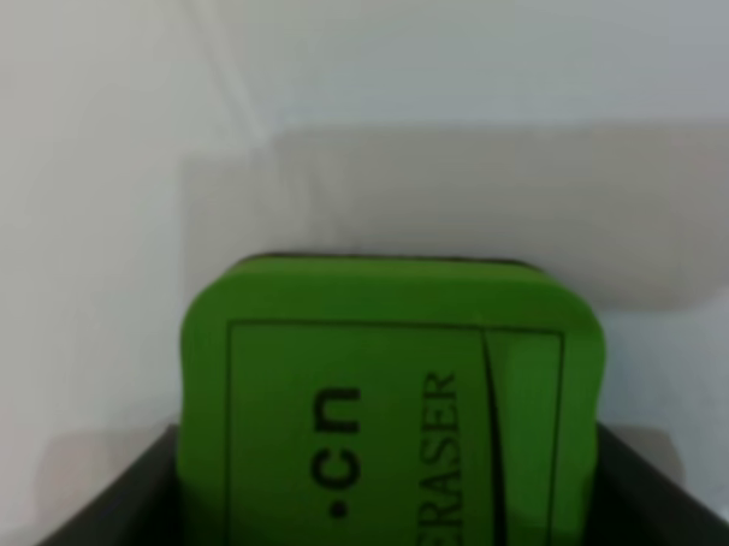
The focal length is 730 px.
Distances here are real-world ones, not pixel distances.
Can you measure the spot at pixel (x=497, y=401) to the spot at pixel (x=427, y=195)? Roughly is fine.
It's about 4 cm.

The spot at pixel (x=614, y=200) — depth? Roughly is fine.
That's 11 cm.

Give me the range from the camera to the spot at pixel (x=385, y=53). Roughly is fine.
11 cm.

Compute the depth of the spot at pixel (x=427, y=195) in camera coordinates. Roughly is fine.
Approximately 11 cm.

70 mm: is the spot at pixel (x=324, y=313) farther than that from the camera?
yes

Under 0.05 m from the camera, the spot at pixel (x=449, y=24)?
no

